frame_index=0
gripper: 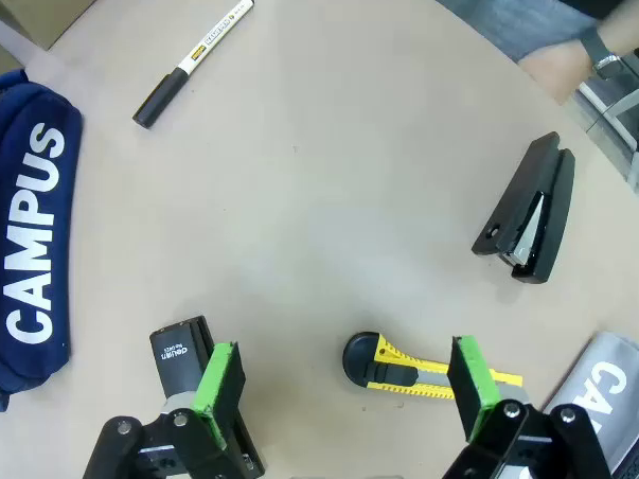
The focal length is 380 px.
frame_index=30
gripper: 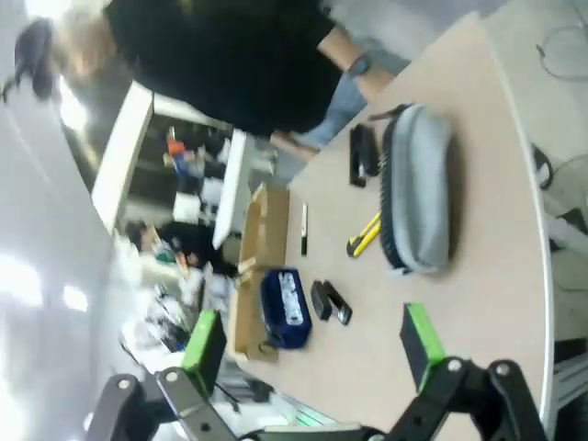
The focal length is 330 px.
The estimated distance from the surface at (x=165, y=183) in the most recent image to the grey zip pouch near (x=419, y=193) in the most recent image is 653.4 centimeters.
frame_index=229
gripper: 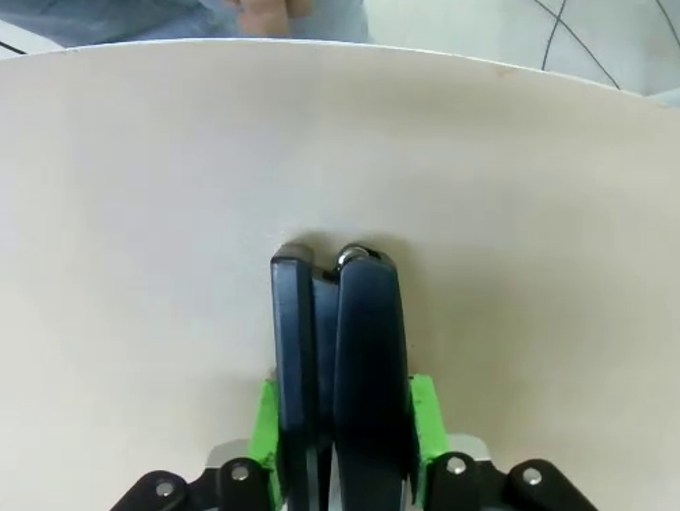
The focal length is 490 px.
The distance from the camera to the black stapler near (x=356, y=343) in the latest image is 12.7 centimeters.
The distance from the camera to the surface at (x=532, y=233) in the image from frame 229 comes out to 14.8 centimeters.
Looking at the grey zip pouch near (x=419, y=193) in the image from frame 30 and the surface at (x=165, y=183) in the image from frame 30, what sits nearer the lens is the grey zip pouch near (x=419, y=193) in the image from frame 30.
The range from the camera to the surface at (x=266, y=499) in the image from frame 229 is 9.5 centimeters.
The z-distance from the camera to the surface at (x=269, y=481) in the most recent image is 10.6 centimeters.
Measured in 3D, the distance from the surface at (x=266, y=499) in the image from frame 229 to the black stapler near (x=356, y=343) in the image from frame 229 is 4.7 centimeters.
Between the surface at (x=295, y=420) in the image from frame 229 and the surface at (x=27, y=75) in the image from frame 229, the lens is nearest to the surface at (x=295, y=420) in the image from frame 229.
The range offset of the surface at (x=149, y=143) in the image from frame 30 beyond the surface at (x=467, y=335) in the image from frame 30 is 589.2 centimeters.
